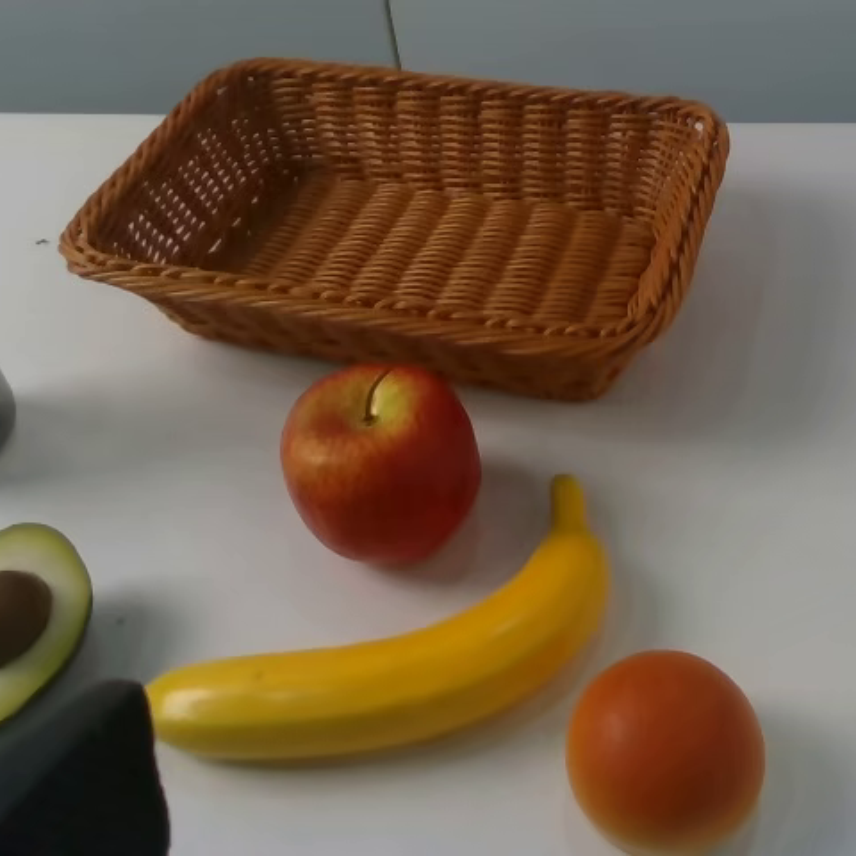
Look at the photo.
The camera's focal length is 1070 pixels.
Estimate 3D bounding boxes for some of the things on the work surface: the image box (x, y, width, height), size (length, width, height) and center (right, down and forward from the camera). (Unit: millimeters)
red apple: [280, 364, 202, 201], [71, 65, 68], [-15, 22, 437] mm

